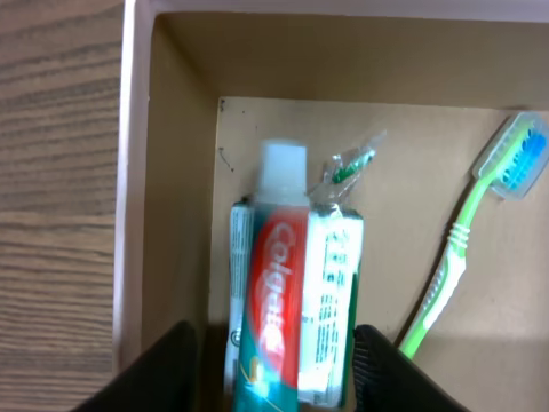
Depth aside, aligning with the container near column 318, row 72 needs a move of 1 inch right and 2 inches up.
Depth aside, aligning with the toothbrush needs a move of 4 inches right and 1 inch up.
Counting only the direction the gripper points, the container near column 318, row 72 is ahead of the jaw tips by 3 inches.
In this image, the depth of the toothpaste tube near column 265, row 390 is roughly 5 inches.
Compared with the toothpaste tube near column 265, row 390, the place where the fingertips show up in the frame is higher.
